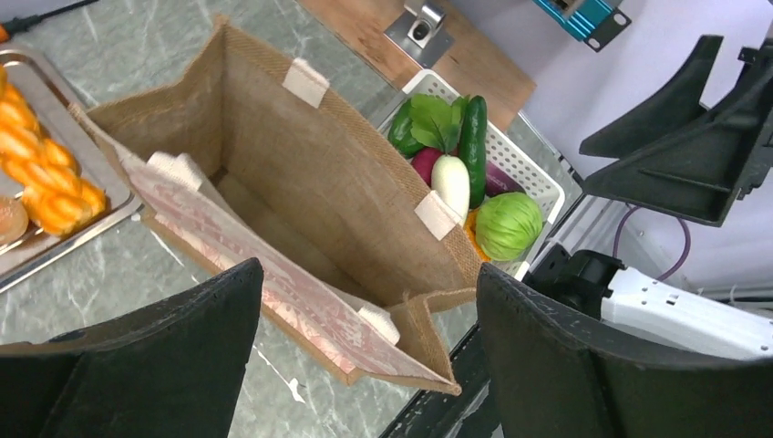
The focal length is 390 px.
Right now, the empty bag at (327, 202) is 0.320 metres from the gripper tips.
